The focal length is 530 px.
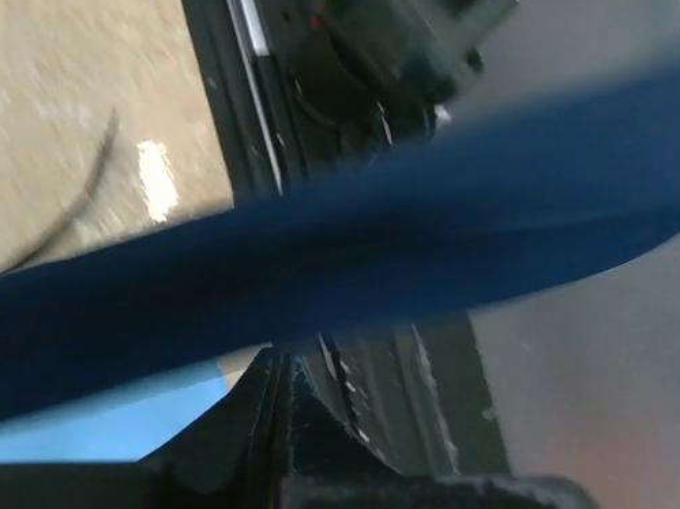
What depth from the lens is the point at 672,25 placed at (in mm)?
590

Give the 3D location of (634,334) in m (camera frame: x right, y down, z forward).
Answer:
(0.263, 0.071, 0.484)

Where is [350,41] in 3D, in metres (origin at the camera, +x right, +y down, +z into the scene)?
(0.005, -0.105, 0.266)

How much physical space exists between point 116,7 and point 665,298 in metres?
0.52

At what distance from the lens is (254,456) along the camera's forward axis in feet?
0.25

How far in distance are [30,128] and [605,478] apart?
49.2 centimetres

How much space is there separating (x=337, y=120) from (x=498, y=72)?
0.18m

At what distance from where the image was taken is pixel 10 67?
288 millimetres

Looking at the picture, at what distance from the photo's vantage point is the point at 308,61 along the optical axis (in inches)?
13.25

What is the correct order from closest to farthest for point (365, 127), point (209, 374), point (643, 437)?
1. point (209, 374)
2. point (365, 127)
3. point (643, 437)

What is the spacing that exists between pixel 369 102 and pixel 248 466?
0.29 metres

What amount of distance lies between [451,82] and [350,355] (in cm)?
18.2

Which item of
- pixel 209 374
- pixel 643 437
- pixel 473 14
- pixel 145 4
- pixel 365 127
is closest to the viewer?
pixel 473 14

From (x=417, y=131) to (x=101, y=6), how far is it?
0.22 metres

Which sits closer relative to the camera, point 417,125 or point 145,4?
point 145,4

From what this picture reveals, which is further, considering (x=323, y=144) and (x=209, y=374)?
(x=323, y=144)

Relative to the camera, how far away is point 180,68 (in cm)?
33.7

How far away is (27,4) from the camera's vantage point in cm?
29.8

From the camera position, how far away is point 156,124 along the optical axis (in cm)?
32.2

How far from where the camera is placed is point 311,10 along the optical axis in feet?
1.25

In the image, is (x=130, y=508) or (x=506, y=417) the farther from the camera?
(x=506, y=417)

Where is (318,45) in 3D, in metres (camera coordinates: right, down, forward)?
(-0.014, -0.126, 0.324)

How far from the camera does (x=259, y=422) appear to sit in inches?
3.54
